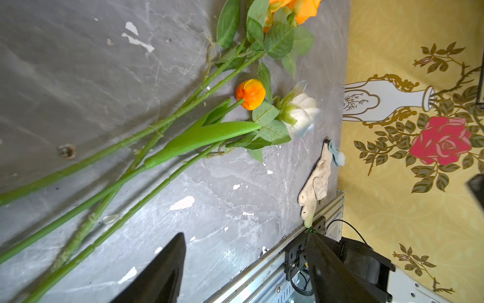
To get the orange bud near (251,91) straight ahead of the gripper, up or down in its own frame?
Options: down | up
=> up
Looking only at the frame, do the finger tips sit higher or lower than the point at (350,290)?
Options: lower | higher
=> higher
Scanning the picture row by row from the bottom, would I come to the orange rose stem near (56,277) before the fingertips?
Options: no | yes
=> yes
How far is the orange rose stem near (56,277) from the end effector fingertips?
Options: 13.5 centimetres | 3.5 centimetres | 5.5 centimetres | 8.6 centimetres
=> 13.5 centimetres
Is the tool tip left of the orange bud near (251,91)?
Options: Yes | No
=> Yes
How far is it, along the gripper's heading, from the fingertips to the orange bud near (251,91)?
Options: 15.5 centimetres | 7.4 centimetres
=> 15.5 centimetres
